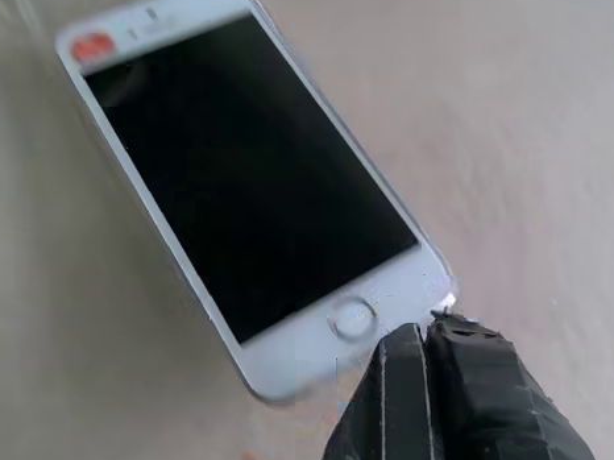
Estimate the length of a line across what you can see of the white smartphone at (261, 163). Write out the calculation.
Actual size ≈ 5.6 cm
Opposite edges: (157, 225), (338, 119)
Size in the image = √((338 − 157)² + (225 − 119)²) = 210 px
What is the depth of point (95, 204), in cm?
12.8
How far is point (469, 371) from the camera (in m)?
0.071
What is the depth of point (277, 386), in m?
0.118
